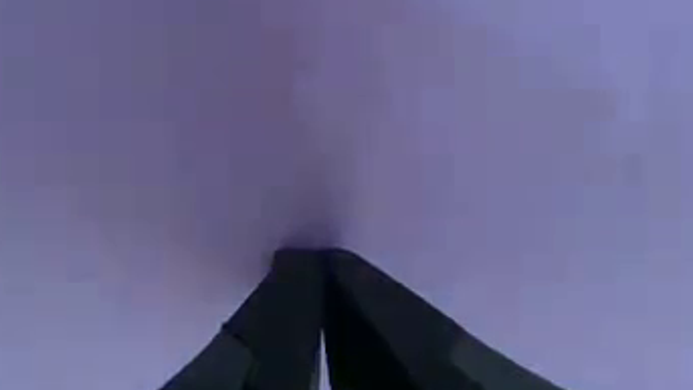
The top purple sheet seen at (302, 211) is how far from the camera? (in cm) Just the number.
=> 9.3
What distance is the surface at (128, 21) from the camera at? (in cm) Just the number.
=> 8.2
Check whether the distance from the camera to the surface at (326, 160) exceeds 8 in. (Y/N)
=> N
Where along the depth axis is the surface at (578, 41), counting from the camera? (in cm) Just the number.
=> 8.8
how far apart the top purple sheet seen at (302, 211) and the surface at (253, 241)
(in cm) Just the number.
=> 0.9
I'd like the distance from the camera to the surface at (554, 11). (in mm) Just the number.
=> 85
